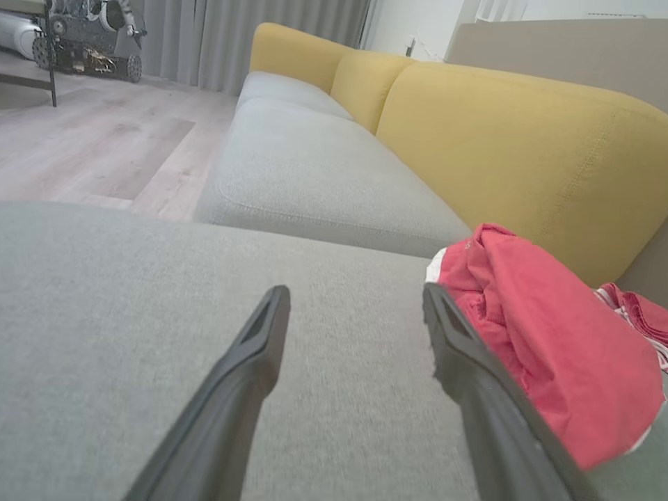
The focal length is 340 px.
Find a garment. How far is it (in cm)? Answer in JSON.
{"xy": [577, 357], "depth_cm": 23.8}
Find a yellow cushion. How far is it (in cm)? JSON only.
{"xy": [552, 158], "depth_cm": 63.0}
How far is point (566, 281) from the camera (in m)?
0.285
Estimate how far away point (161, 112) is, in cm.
204.6
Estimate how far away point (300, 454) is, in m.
0.189
